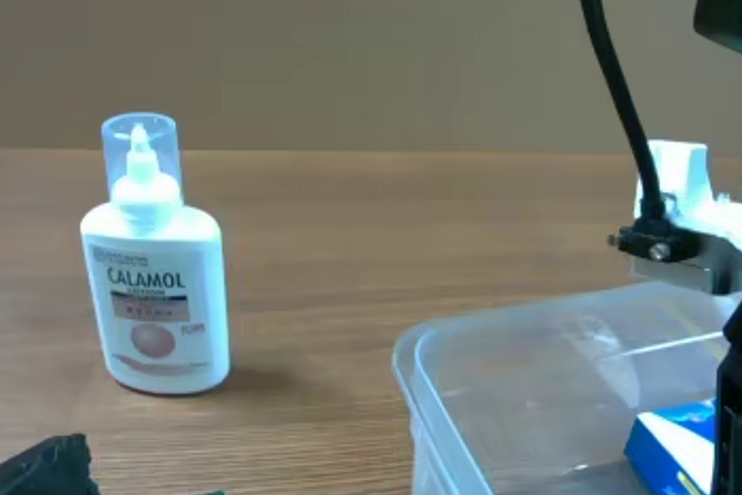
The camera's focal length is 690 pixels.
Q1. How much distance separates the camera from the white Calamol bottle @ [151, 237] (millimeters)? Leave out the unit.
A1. 295

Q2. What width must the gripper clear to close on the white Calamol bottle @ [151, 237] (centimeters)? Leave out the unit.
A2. 6.0

